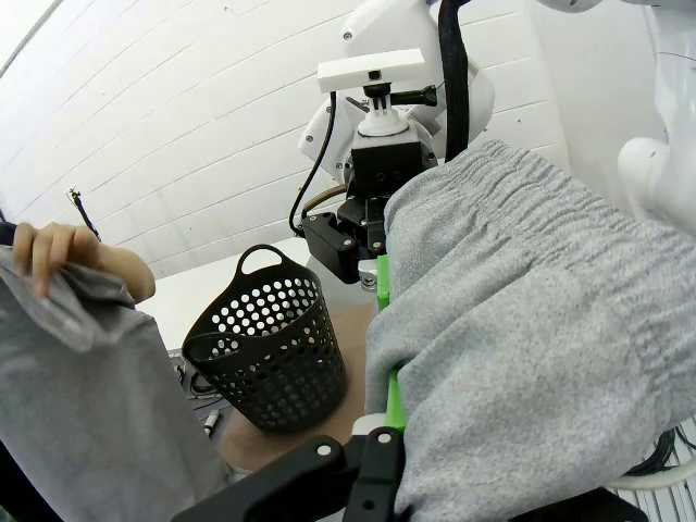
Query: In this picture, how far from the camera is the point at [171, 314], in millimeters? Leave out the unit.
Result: 1261
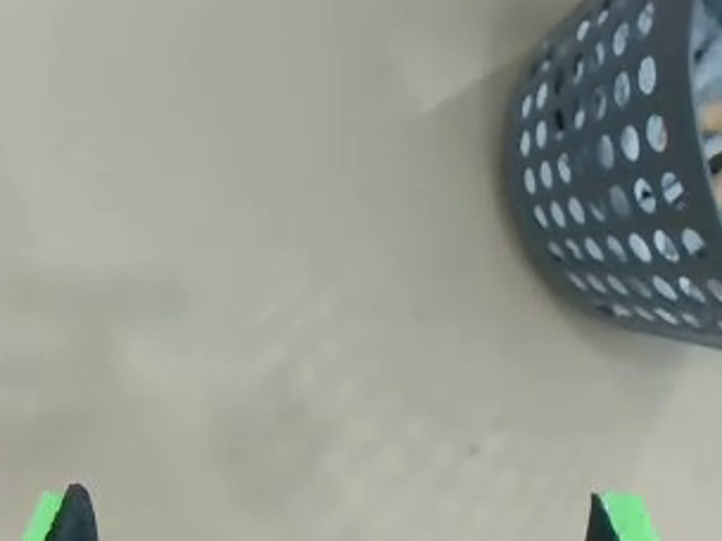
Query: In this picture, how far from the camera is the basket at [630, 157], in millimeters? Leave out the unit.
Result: 340
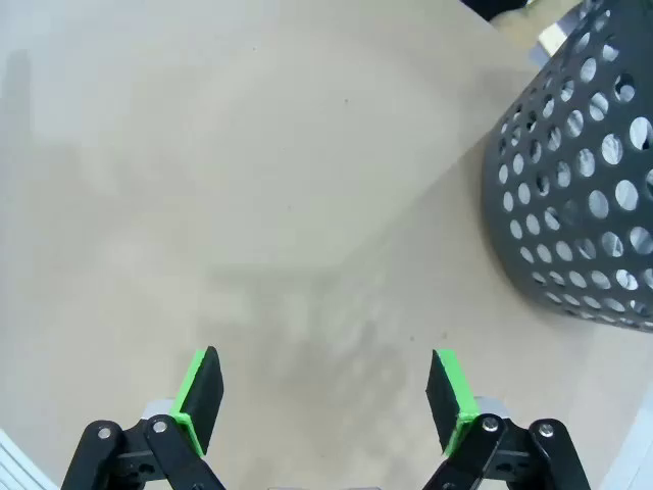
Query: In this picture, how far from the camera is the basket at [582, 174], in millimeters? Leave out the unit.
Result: 156
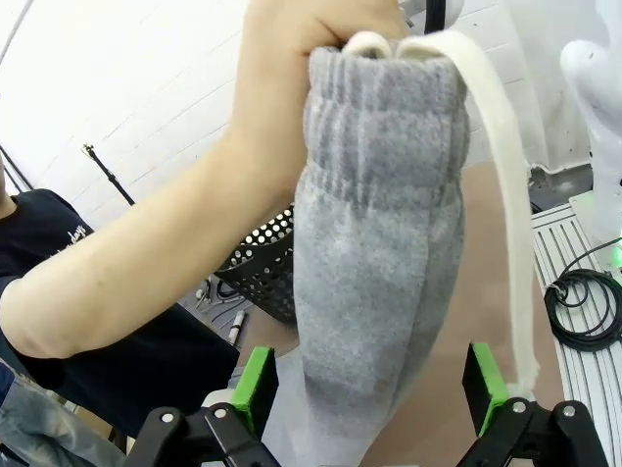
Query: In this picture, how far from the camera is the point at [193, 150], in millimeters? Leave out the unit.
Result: 2029
